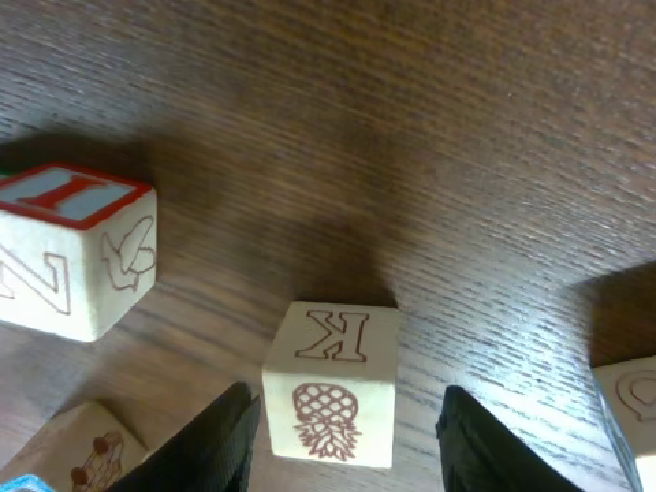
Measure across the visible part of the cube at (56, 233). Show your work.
Physical size ≈ 4.3 cm
Endpoints: (56, 164), (56, 334)
Size in pixels = 334 - 164 = 170 px
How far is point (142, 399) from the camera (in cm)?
15.4
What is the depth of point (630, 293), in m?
0.111
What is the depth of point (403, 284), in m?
0.120
